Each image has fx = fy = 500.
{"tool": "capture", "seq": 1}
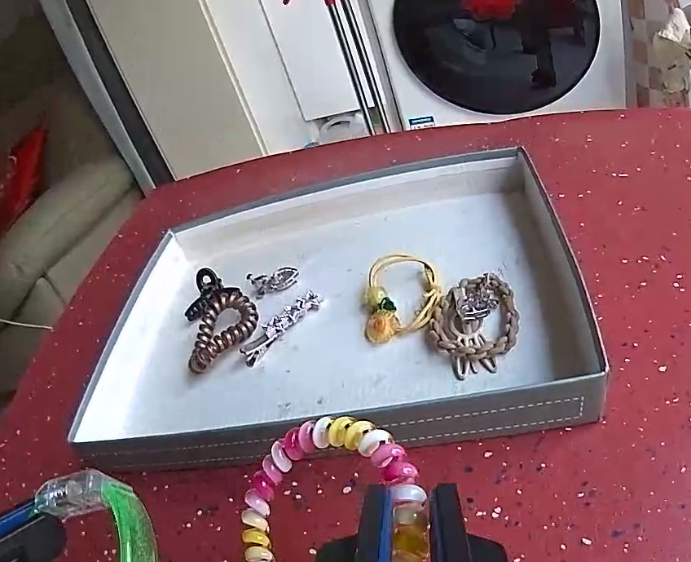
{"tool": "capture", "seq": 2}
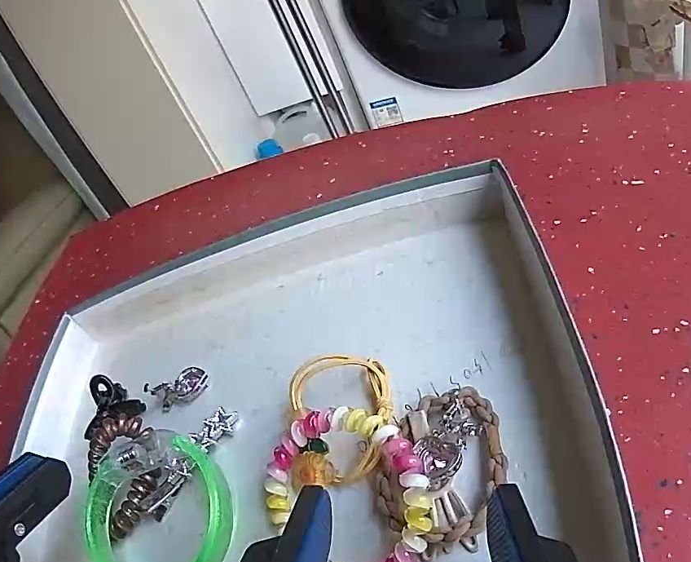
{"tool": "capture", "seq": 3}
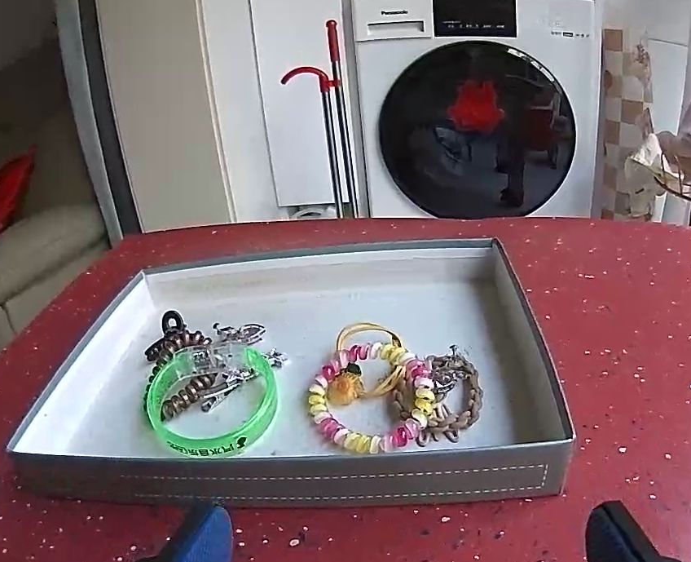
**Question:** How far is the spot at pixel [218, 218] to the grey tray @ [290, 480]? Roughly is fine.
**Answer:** About 1.00 m apart.

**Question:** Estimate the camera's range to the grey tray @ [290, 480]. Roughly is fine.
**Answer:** Close to 0.20 m.

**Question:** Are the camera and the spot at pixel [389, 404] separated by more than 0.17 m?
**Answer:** yes

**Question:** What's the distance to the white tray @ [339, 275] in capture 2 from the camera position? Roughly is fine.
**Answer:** About 0.27 m.

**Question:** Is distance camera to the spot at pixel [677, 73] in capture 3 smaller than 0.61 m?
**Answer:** no

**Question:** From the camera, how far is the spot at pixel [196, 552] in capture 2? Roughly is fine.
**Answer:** Somewhere near 0.18 m.

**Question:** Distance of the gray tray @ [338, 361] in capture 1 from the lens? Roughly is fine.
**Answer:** I'd estimate 0.27 m.

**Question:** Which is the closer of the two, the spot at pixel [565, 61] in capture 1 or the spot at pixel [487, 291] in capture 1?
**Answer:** The spot at pixel [487, 291] in capture 1 is closer to the camera.

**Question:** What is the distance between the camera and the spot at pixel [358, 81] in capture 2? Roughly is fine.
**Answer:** 1.15 m.

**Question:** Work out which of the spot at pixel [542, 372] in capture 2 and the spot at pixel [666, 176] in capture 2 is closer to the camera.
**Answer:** Going with the spot at pixel [542, 372] in capture 2.

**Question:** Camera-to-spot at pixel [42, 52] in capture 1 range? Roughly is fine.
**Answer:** Roughly 1.25 m.

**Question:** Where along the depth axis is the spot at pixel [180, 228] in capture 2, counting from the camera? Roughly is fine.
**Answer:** Depth: 0.39 m.

